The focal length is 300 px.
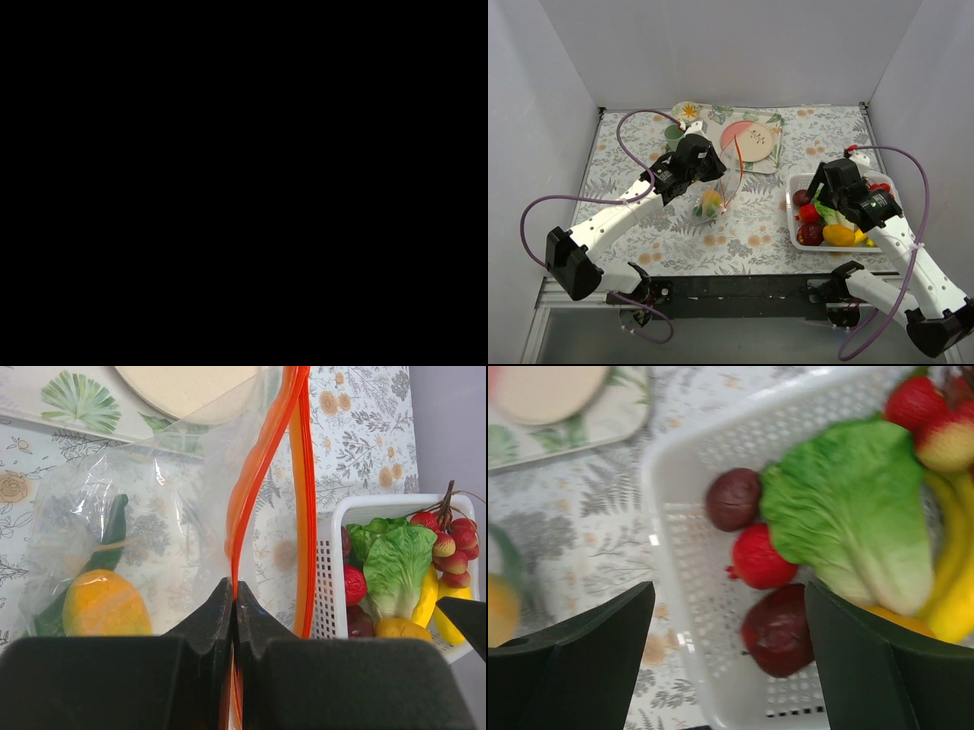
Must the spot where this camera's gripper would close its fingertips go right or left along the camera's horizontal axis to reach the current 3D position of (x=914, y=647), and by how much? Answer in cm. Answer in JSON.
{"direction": "right", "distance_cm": 4.4}

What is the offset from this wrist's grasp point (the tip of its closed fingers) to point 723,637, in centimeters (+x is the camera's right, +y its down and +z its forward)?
(-0.7, 6.4, 14.0)

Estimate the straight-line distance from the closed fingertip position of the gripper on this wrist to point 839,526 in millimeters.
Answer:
114

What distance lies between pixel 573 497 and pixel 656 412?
0.506ft

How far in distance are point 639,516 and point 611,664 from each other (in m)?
0.287

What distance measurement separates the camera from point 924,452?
190mm

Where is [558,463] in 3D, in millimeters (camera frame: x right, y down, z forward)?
(-226, -114, 386)

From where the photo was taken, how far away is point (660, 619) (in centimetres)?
36.9

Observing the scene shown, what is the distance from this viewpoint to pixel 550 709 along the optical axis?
2.66 inches

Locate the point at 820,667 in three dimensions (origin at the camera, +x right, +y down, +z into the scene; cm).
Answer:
(3.7, 4.9, 12.5)

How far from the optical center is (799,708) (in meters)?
0.249

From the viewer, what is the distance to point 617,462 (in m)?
0.366

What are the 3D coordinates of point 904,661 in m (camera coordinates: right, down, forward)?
(0.037, 0.024, 0.064)

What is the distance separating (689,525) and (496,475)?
324mm

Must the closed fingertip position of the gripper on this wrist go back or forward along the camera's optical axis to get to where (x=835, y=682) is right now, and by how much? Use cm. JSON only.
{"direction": "back", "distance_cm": 4.3}

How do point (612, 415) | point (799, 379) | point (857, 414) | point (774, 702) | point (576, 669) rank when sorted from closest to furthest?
1. point (576, 669)
2. point (799, 379)
3. point (857, 414)
4. point (774, 702)
5. point (612, 415)

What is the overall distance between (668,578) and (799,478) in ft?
0.430

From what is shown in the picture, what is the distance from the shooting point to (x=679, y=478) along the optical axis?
268 millimetres

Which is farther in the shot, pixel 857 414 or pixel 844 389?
pixel 857 414

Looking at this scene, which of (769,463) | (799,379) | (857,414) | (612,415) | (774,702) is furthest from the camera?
(612,415)

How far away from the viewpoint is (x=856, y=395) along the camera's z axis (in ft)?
0.728

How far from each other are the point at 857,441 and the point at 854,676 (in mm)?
163

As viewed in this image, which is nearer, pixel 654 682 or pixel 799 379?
pixel 799 379

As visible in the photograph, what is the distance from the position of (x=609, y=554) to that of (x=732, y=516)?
0.189 m

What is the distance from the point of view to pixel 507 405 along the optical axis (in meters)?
0.374

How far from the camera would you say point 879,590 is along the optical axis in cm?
22.8
